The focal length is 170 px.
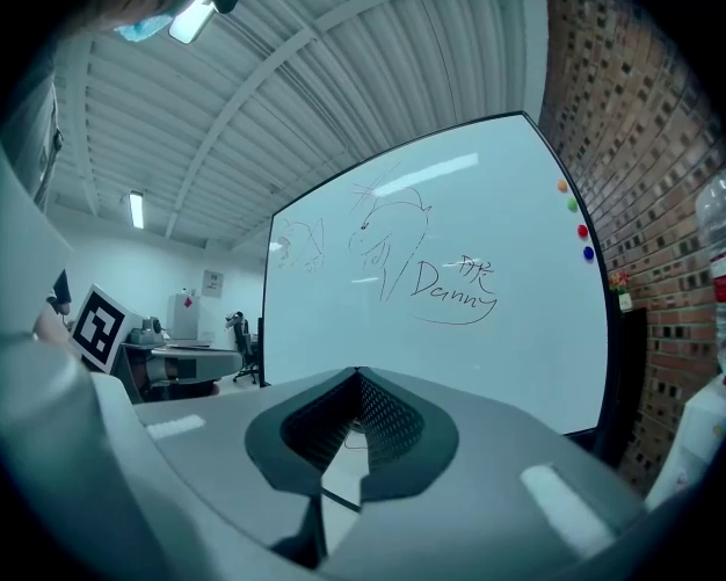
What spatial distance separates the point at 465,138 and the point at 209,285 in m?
4.556

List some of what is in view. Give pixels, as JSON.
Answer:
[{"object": "red magnet", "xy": [580, 231]}]

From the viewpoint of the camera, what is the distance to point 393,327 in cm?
44.9

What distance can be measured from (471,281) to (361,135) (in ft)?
6.208

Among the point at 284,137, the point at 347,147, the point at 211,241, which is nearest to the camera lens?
the point at 284,137

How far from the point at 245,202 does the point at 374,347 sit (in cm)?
296.5

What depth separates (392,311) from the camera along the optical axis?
0.456m

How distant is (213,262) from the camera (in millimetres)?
3178

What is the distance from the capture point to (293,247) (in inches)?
28.56

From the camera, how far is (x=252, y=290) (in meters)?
3.909

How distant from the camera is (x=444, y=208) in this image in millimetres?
410

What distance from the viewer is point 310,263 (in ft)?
2.143

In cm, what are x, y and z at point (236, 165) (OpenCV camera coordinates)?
(-151.7, -148.6, 153.1)

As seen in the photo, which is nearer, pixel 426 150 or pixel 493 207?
pixel 493 207

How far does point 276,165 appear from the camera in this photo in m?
1.672

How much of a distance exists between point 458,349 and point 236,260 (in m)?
4.659

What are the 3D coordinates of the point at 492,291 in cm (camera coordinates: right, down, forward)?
(28.5, 0.4, 33.8)

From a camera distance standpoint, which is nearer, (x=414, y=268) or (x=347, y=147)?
(x=414, y=268)
